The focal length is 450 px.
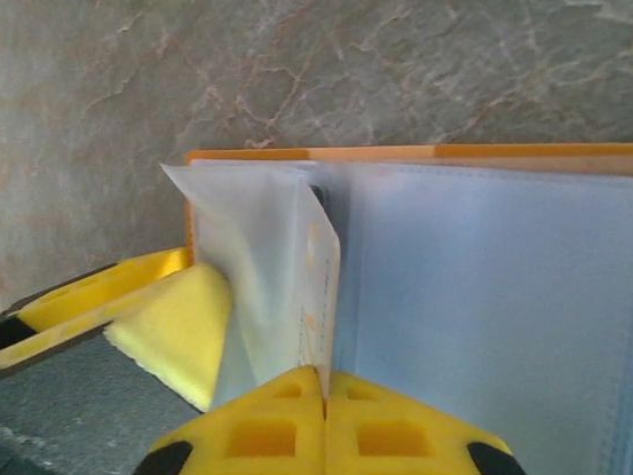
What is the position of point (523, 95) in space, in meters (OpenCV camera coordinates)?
(0.040, -0.028, 0.085)

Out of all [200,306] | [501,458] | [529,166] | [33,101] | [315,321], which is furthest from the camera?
[33,101]

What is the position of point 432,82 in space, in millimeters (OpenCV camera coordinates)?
(26, -34, 97)

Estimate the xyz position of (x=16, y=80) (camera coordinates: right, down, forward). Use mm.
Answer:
(-211, -110, 314)

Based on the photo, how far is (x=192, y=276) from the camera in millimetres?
135

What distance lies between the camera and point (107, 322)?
11.5cm

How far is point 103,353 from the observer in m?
0.110

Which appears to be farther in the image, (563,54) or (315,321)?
(315,321)

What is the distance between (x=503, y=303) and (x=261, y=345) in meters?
0.080

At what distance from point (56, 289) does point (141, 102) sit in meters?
0.084

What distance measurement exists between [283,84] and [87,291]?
98mm

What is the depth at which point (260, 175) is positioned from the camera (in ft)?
0.431

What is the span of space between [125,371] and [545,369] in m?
0.095

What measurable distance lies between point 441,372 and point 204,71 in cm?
12.5

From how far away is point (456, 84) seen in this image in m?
0.094

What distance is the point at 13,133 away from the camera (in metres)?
0.341

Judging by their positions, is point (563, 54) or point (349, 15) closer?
point (563, 54)

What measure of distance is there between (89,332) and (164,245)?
0.087 meters

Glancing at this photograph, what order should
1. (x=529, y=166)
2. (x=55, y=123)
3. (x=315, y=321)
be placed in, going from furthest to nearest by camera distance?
(x=55, y=123) → (x=315, y=321) → (x=529, y=166)

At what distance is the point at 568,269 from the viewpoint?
0.257ft

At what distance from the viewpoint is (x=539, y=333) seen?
0.083m

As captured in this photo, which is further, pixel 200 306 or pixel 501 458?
pixel 200 306

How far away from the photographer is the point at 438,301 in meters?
0.098
